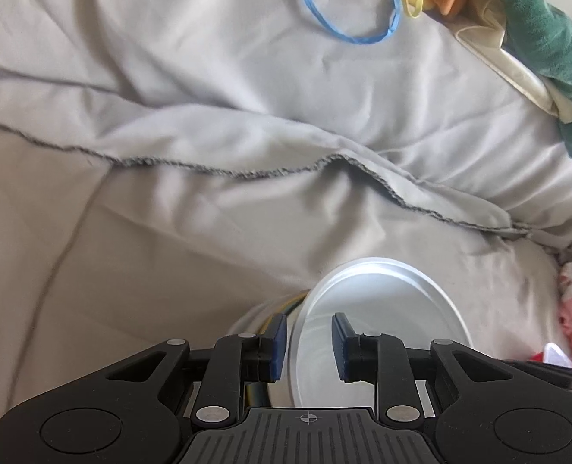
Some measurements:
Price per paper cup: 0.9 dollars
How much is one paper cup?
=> 0.9 dollars
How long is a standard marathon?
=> About 42.2 kilometres
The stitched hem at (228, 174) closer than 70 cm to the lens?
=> Yes.
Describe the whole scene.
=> A black gripper reaches in from the bottom of the view, in front of a white bowl that rests on its side against other round dishes. Pale grey fabric with a dark stitched edge fills most of the background. A few colourful items, including something blue and something green, are partly visible near the top and right edges.
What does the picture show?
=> It shows a black gripper by a white bowl tipped on its side, with rumpled pale grey fabric behind.
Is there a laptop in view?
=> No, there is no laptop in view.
